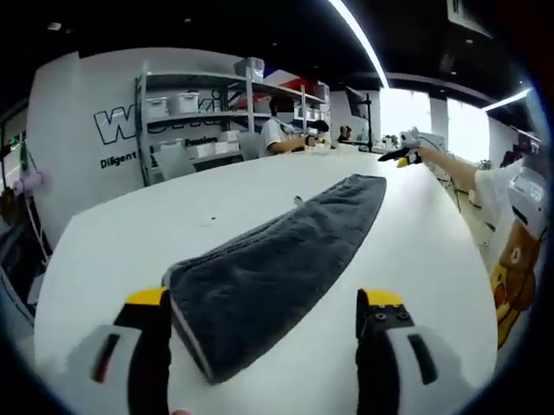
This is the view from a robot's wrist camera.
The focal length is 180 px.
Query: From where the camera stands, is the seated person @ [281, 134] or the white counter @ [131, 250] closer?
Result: the white counter
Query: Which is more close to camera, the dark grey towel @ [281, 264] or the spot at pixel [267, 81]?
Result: the dark grey towel @ [281, 264]
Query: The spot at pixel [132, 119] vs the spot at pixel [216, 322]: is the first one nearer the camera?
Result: no
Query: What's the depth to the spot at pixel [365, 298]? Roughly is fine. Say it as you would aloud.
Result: four inches
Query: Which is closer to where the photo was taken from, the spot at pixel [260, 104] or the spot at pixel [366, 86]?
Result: the spot at pixel [260, 104]
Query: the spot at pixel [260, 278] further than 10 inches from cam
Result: no
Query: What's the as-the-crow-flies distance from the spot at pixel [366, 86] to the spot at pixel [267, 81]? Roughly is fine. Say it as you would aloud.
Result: one hundred forty-seven inches
